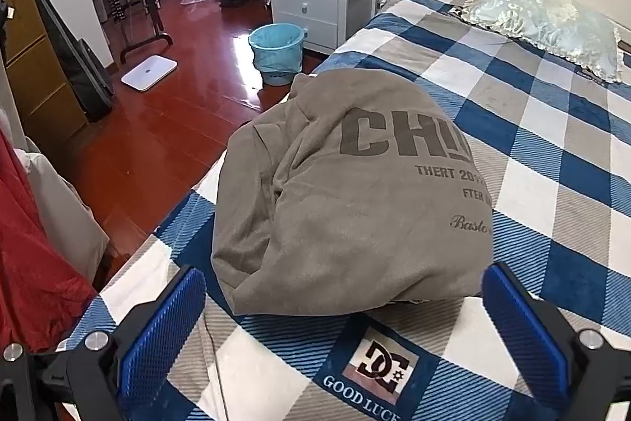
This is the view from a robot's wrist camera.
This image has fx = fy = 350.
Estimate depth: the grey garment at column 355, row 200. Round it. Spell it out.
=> fourteen inches
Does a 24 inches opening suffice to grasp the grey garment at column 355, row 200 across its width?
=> yes
